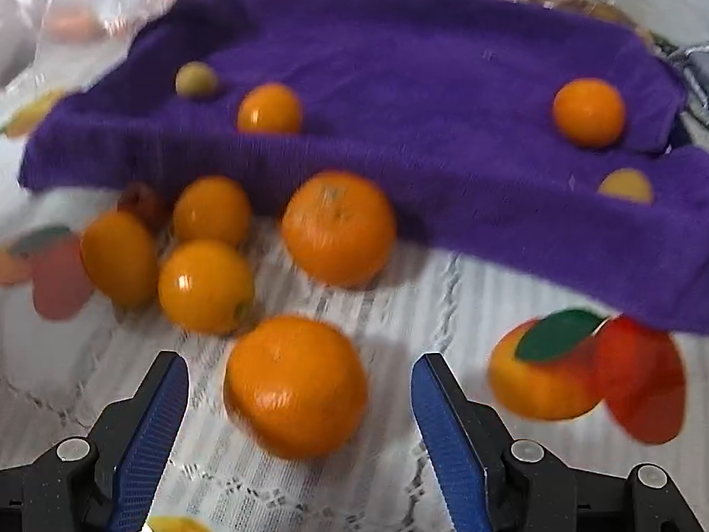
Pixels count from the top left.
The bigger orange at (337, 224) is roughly 4.0 centimeters across.
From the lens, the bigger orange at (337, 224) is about 15.2 centimeters away.
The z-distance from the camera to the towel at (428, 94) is 24.3 centimeters.
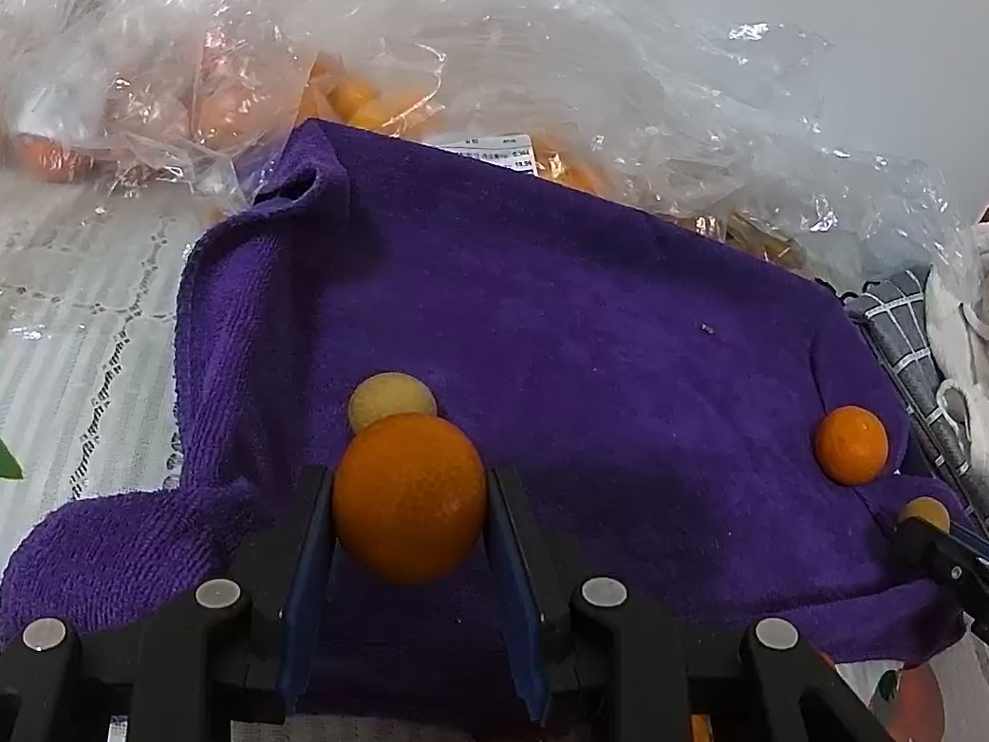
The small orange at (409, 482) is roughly 2.8 centimeters across.
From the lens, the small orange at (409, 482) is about 10.3 centimeters away.
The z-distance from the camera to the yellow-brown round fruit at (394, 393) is 16.2 centimeters.
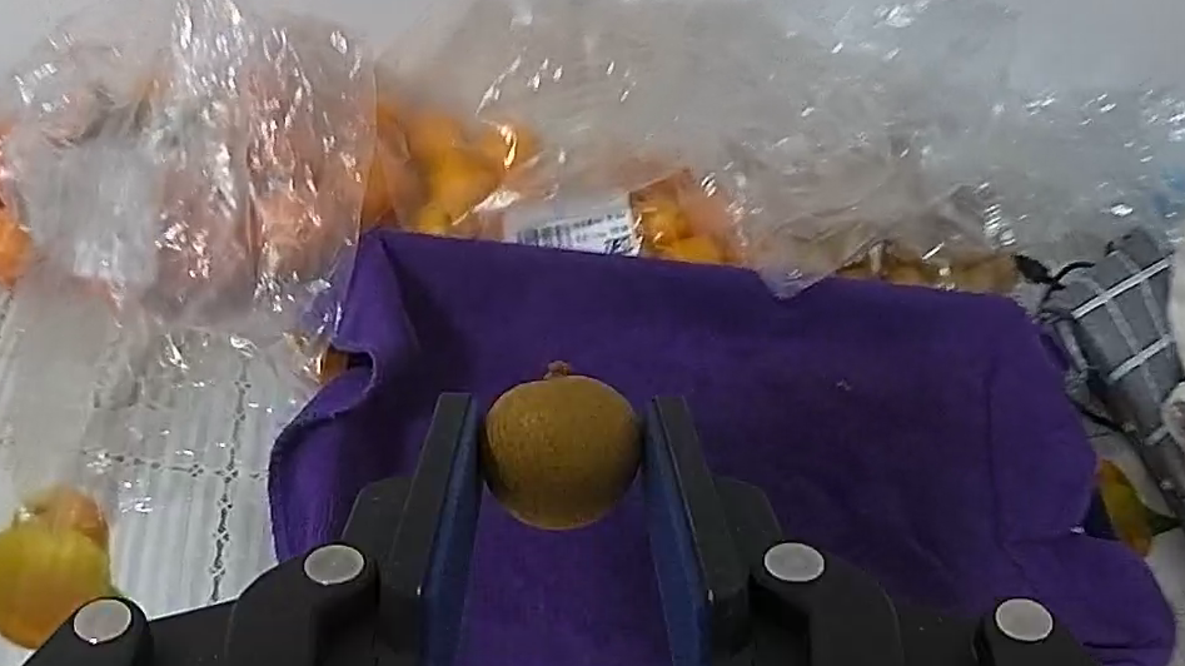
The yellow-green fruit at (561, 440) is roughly 2.4 centimeters across.
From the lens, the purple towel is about 32.1 centimeters away.
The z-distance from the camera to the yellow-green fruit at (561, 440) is 11.1 centimeters.
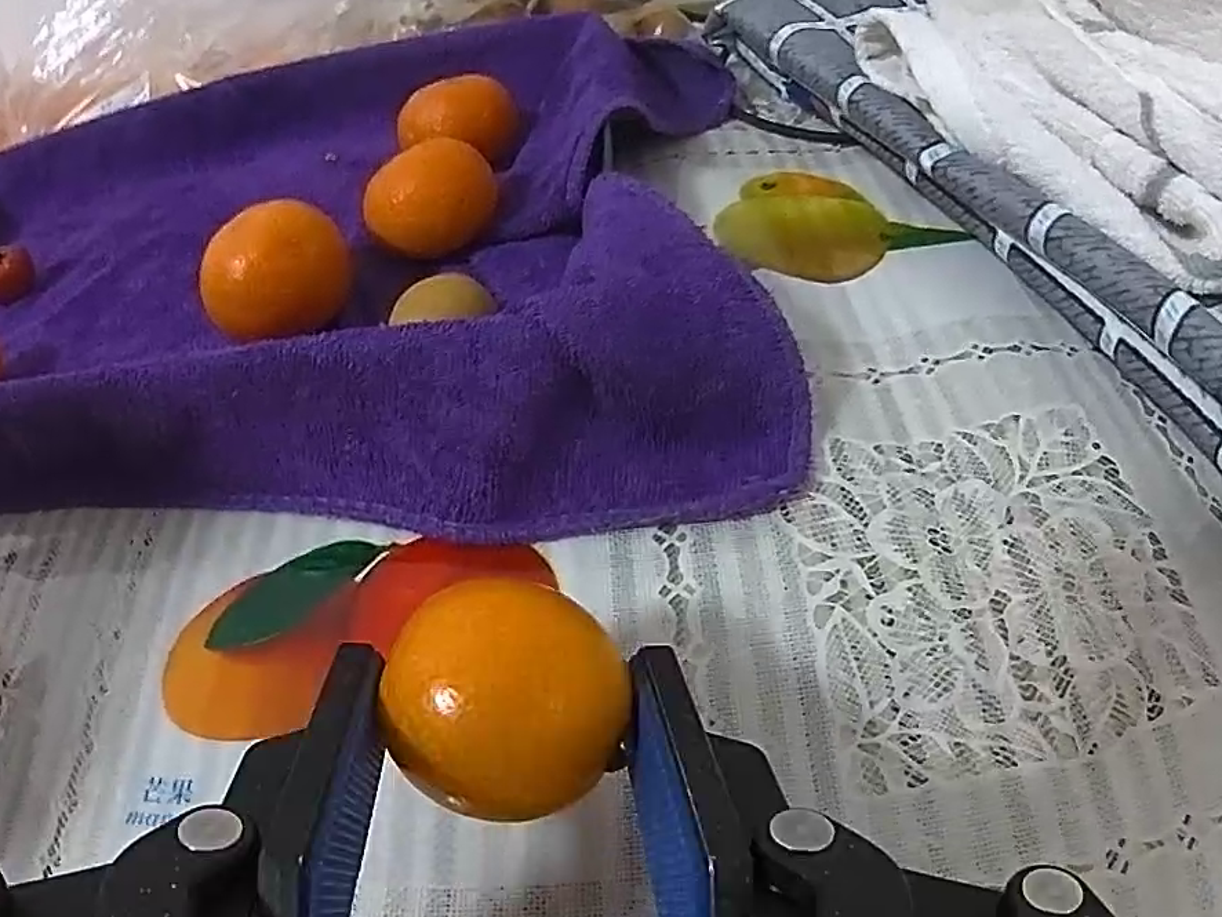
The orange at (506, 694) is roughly 3.2 centimeters across.
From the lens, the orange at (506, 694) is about 10.2 centimeters away.
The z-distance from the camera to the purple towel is 15.9 centimeters.
